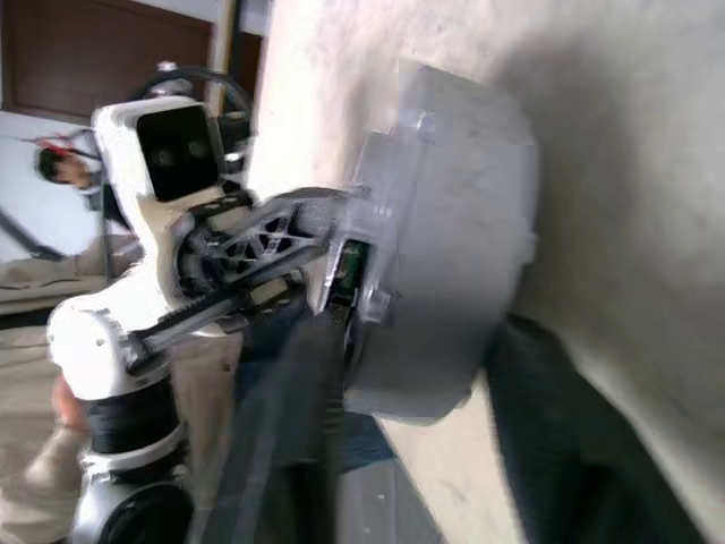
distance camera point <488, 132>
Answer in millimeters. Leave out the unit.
85
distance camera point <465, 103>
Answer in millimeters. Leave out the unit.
88
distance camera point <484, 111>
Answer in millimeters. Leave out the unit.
88
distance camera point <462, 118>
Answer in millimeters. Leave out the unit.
85
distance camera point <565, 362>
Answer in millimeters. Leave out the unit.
73
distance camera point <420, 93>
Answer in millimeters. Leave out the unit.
87
